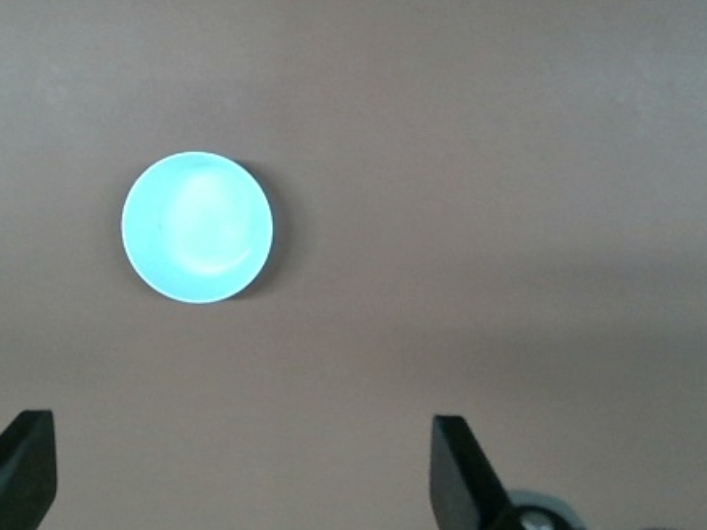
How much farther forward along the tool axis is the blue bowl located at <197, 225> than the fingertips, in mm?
381
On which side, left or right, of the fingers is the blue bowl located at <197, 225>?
left
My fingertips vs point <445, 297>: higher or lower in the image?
lower
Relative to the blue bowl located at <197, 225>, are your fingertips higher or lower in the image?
lower
